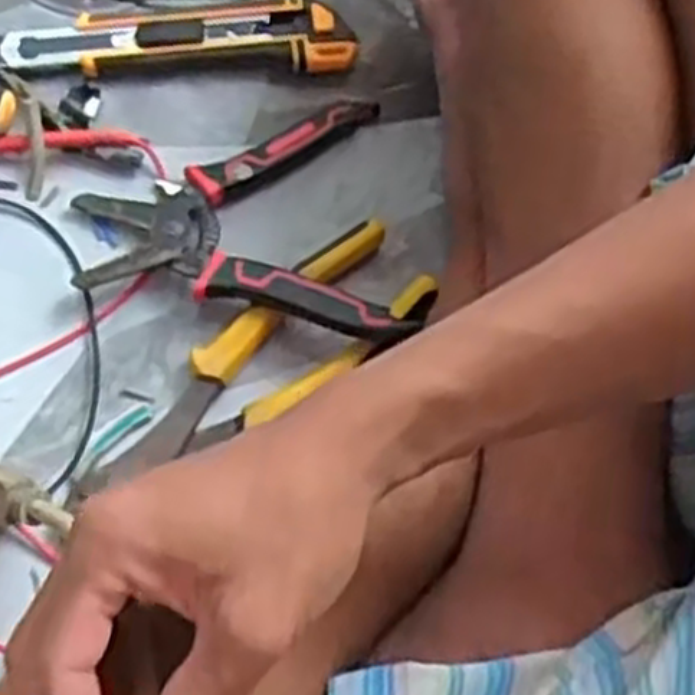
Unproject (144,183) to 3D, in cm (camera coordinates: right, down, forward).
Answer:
(-10.0, -8.1, 55.3)

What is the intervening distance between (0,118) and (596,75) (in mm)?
284

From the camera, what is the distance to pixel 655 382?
1.262 ft

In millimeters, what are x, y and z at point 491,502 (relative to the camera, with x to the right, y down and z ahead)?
(55, 59, 461)

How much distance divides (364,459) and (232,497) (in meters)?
0.04

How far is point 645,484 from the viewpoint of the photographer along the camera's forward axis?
466mm

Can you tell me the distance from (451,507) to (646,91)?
0.18 meters

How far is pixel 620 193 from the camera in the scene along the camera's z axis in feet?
1.49

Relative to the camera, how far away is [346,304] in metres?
0.52

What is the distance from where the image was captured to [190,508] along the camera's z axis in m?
0.34

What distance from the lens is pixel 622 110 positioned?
445 millimetres

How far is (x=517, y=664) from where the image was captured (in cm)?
44.2

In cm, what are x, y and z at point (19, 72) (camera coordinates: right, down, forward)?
(-16.6, -13.9, 55.7)

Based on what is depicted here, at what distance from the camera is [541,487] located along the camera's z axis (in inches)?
18.16

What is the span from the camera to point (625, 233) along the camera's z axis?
1.233ft

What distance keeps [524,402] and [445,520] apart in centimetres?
9.8

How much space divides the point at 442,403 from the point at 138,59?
0.29m
